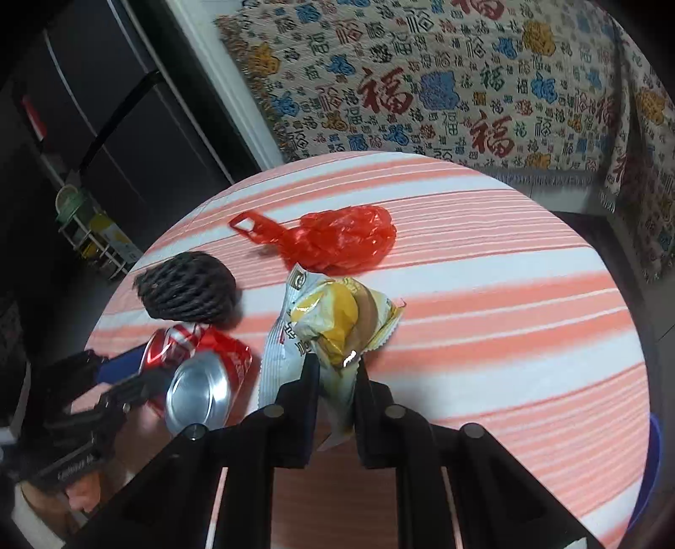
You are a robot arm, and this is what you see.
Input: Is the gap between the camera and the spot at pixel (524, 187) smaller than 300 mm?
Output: no
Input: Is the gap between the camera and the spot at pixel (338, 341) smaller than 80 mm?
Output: no
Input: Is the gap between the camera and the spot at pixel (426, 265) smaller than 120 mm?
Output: no
